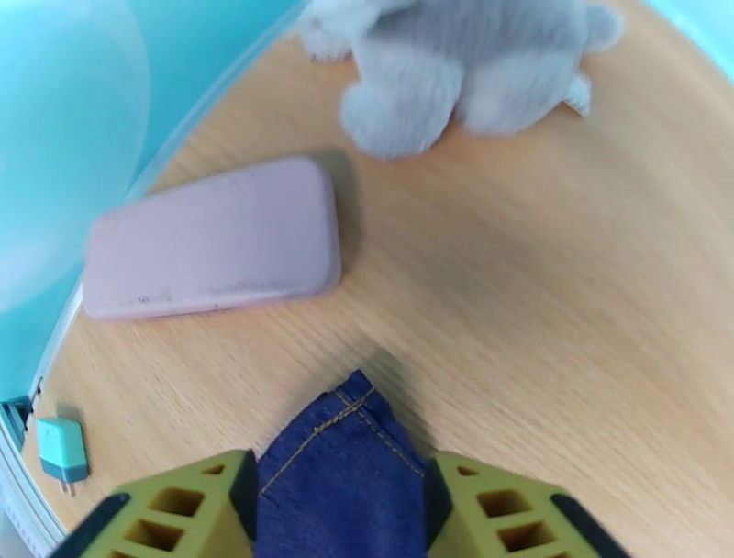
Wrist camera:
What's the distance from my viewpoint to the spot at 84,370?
about 0.221 m
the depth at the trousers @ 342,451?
about 0.178 m
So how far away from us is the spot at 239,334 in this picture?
about 0.201 m
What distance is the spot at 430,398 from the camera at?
about 0.178 m
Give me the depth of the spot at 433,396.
about 0.177 m
